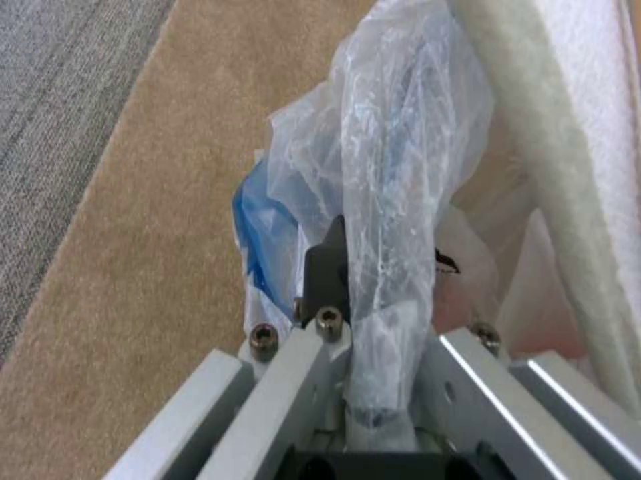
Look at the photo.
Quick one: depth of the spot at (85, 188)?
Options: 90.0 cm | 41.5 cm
41.5 cm

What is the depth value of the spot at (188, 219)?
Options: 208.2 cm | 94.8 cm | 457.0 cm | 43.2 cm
43.2 cm

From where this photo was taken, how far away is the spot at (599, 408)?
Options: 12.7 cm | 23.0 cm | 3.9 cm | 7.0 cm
7.0 cm

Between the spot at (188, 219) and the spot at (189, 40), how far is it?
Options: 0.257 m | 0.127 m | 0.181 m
0.257 m

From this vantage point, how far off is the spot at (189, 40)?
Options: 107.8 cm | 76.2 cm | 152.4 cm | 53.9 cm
53.9 cm

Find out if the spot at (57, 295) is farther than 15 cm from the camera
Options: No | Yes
Yes

